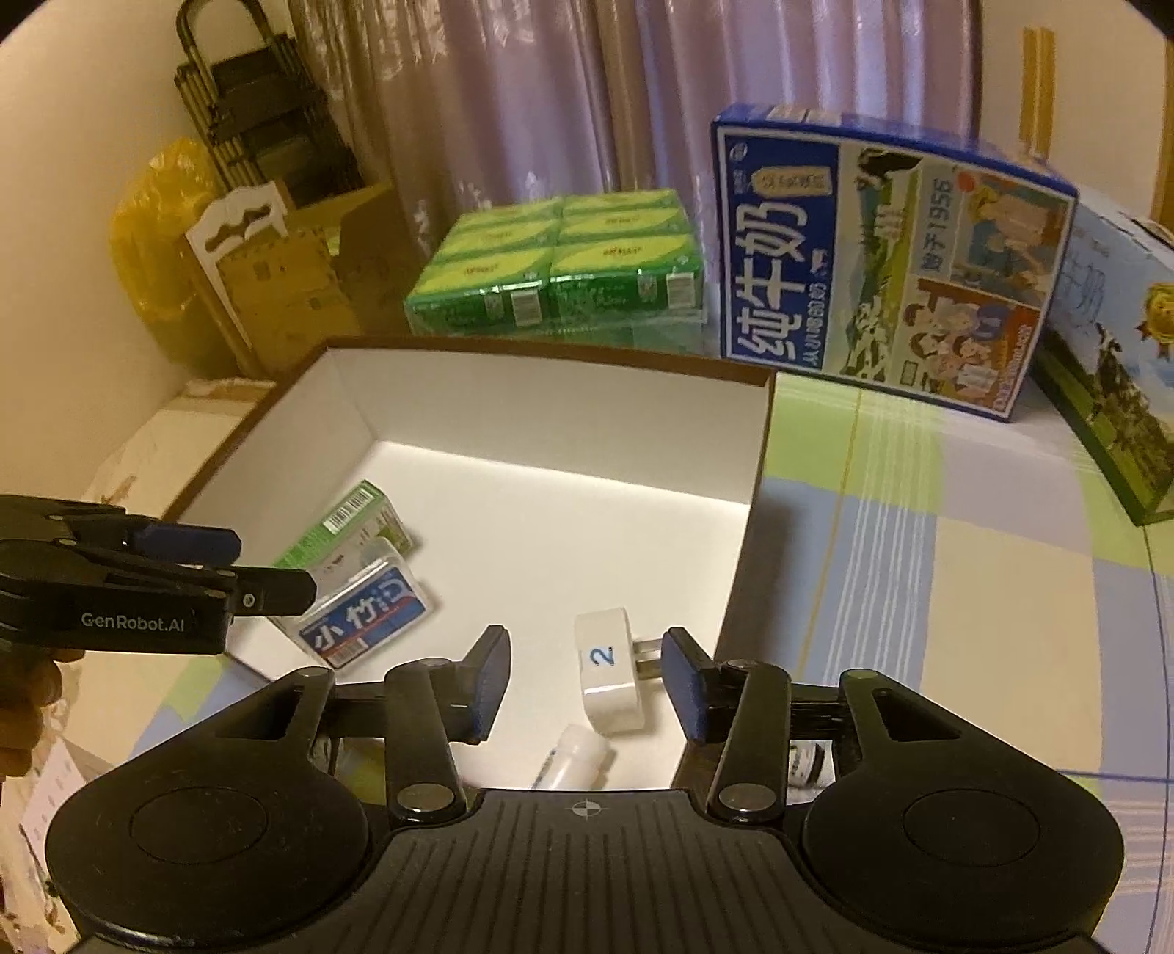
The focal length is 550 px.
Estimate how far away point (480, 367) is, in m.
0.364
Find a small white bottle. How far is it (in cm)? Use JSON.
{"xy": [577, 756], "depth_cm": 25.8}
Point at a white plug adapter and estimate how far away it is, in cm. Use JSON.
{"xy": [608, 678], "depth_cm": 25.7}
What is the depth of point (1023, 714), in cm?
23.7
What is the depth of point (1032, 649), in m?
0.261
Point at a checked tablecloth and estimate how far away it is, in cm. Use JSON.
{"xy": [916, 529], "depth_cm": 33.9}
